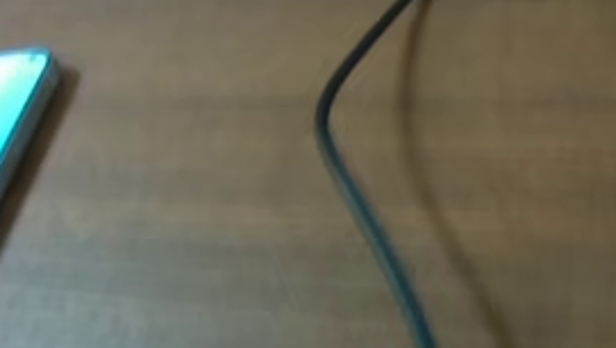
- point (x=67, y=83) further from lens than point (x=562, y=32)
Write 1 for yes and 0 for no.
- 1
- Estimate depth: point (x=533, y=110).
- 8.6 in
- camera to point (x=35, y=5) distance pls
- 12.8 in
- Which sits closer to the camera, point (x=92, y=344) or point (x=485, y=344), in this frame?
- point (x=485, y=344)
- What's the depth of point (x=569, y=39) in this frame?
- 9.1 in
